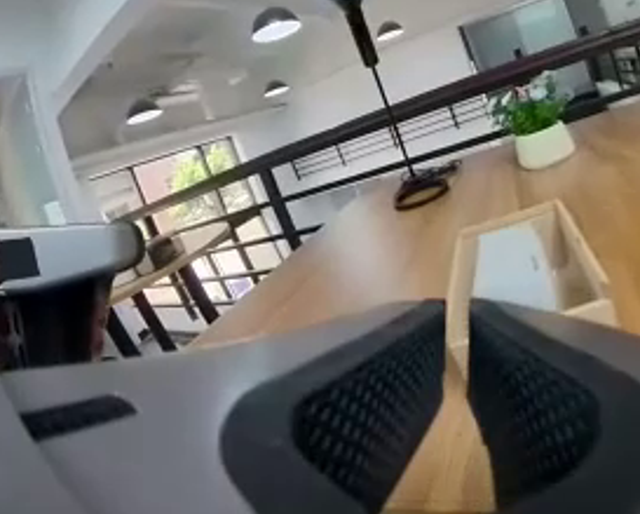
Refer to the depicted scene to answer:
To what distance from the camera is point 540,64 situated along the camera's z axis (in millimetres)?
875

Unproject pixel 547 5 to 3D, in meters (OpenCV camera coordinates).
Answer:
(3.894, -4.367, 4.299)

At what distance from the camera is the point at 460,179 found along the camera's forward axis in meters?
0.82

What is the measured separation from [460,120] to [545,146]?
638.3 cm

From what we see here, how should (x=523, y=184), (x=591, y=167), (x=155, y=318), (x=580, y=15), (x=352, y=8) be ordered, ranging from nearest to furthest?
(x=591, y=167)
(x=523, y=184)
(x=352, y=8)
(x=155, y=318)
(x=580, y=15)

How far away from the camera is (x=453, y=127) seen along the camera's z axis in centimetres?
606.0

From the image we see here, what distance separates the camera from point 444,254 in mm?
523

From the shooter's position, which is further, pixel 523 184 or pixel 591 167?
pixel 523 184

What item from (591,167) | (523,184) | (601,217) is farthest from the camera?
(523,184)

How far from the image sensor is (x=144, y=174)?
6.84 meters

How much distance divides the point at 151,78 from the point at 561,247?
6809mm

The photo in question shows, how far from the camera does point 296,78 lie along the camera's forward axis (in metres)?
6.49

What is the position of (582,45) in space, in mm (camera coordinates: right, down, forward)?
(817, -640, 771)

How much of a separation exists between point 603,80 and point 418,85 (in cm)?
337.4

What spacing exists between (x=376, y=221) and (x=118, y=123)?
6514mm

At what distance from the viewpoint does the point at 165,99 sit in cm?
550.5

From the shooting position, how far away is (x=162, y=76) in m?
5.71

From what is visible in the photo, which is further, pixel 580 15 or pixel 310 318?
pixel 580 15

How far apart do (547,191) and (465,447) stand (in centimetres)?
46.4

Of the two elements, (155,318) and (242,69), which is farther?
(242,69)

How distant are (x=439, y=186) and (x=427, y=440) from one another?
67.7cm

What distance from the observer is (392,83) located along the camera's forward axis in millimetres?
5886

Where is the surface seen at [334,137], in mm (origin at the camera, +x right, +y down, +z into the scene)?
(43, -492, 1462)
